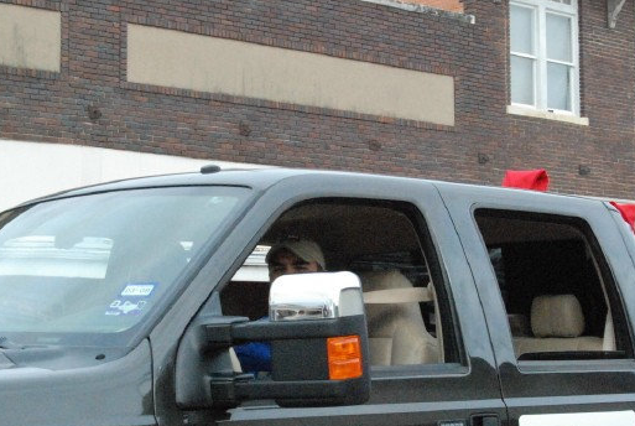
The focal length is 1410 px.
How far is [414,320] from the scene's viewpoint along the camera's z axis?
4.47 m

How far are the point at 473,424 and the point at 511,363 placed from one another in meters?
0.30

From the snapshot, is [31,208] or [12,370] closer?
[12,370]

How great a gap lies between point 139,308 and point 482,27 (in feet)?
61.7

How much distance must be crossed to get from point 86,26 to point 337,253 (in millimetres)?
13461

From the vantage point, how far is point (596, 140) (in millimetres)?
23497

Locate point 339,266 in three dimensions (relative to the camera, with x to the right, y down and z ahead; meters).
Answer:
(0.07, 0.18, 4.70)

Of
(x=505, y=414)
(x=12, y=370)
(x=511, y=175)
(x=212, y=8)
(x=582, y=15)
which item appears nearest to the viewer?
(x=12, y=370)

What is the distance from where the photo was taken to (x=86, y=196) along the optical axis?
453 cm

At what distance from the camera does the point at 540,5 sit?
23013 millimetres

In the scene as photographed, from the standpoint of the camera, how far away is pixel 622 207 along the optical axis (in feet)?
19.2

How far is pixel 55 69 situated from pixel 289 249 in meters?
13.3

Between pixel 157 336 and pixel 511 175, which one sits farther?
pixel 511 175

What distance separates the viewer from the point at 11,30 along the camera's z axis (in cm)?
1698

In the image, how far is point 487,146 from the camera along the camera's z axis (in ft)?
71.9

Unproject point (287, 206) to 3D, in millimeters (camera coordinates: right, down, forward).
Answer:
(-86, -19, 4106)

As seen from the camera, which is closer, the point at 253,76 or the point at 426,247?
the point at 426,247

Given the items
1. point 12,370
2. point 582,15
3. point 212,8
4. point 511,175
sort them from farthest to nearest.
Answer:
point 582,15 > point 212,8 > point 511,175 > point 12,370

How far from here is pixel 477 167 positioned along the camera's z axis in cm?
2184

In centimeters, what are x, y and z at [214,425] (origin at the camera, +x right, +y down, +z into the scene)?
(-26, 54, 361)

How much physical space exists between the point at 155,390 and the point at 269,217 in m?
0.71

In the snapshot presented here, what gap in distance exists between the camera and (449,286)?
4.42 metres

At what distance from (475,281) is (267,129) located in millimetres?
15007
